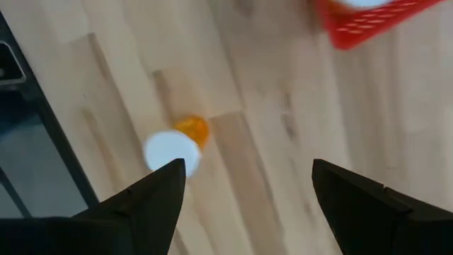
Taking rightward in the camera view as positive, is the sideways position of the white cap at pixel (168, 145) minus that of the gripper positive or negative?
Negative.

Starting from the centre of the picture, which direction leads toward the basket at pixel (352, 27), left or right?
Right.

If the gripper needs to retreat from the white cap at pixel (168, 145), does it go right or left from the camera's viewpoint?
Right.

